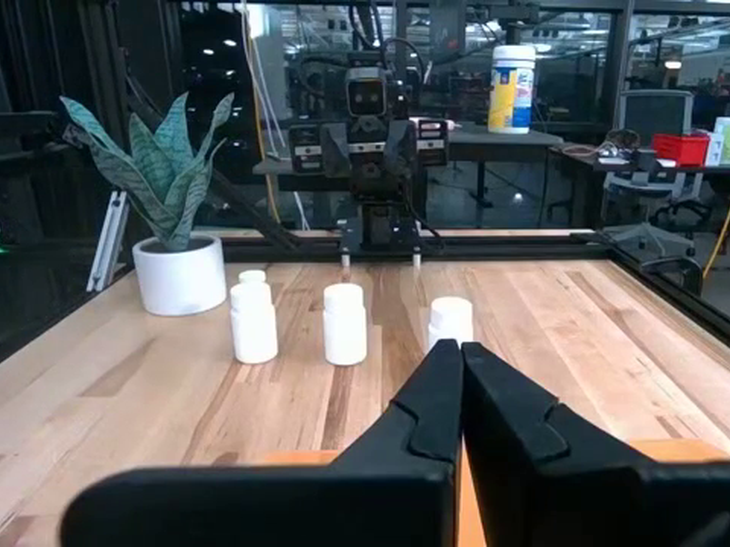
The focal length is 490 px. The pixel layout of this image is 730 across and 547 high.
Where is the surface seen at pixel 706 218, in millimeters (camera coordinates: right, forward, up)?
(2332, 3121, 381)

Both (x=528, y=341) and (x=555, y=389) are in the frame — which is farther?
(x=528, y=341)

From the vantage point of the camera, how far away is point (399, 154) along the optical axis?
0.568 m

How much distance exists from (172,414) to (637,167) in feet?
7.963

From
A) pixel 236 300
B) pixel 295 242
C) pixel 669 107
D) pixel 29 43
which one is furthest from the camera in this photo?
pixel 669 107

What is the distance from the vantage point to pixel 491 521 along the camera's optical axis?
7.6 cm

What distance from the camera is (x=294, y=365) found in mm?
463

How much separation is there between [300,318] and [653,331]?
0.386 metres

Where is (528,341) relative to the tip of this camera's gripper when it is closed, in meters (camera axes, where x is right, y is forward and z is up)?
(0.147, 0.386, -0.051)

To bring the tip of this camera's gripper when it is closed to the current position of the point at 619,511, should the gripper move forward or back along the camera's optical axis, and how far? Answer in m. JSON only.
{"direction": "back", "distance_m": 0.071}

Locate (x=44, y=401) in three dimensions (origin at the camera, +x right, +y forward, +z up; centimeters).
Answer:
(-25.3, 42.0, -10.3)

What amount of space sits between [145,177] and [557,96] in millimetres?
3288

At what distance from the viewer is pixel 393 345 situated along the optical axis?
49.2cm

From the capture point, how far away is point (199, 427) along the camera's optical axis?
382 millimetres

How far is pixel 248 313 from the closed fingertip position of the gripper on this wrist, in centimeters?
37.1

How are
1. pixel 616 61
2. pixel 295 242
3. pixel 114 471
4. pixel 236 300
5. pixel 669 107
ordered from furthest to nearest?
pixel 616 61, pixel 669 107, pixel 295 242, pixel 236 300, pixel 114 471

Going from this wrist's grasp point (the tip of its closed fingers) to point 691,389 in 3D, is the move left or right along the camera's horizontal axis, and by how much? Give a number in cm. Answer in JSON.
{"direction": "right", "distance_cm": 26.3}

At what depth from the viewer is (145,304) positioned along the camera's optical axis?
582mm

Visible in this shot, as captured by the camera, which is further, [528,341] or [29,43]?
[29,43]

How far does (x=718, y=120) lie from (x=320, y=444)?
2.587m

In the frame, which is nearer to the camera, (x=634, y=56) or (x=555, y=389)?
(x=555, y=389)

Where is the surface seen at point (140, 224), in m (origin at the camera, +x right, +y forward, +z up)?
(-0.308, 0.717, 0.068)

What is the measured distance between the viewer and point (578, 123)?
10.611 feet

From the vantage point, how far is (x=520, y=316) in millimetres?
548

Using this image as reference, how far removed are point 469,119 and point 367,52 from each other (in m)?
0.823

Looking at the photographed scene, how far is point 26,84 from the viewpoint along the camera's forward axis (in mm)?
2077

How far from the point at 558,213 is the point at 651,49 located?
133.0 centimetres
